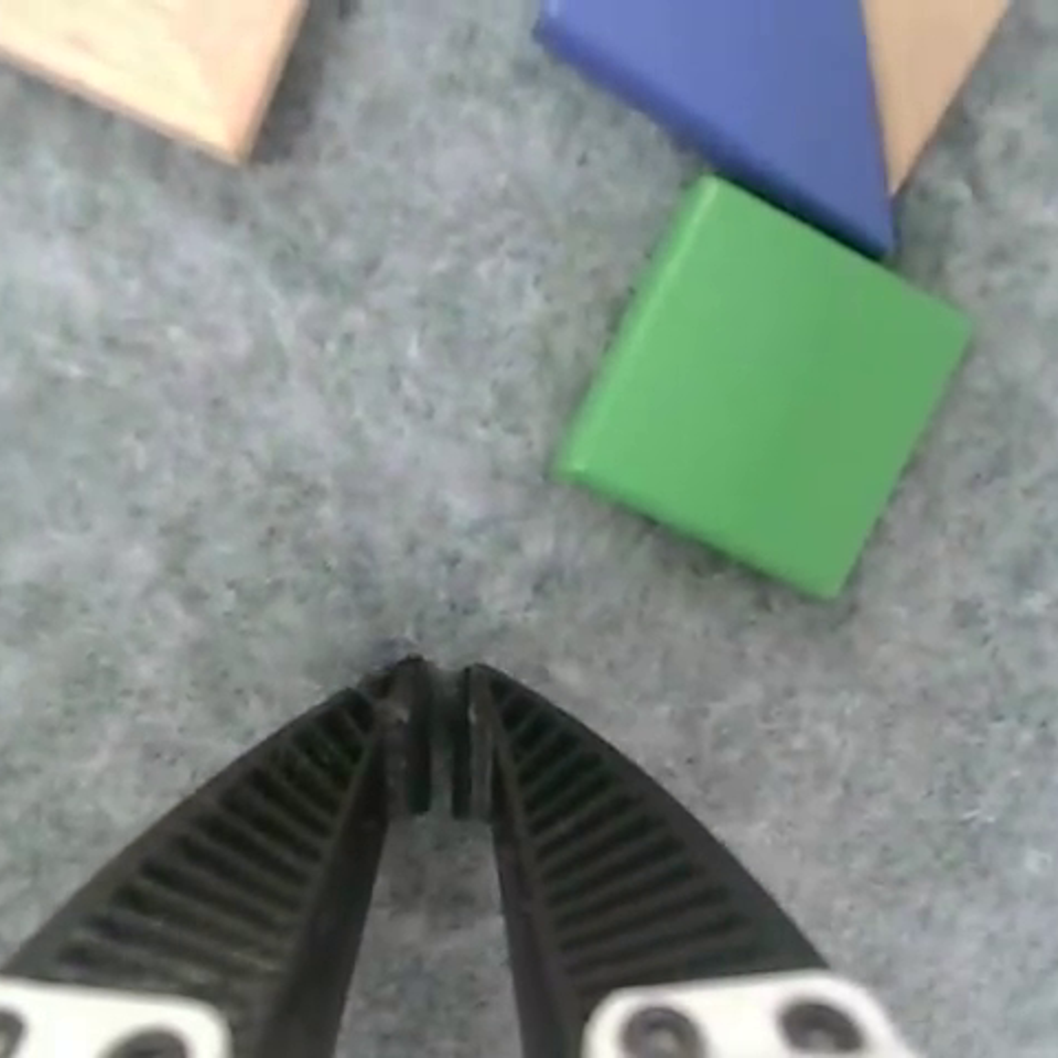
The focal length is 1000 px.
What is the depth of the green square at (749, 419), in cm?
10.7
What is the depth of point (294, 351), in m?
0.109
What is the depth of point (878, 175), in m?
0.110
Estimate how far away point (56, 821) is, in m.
0.113
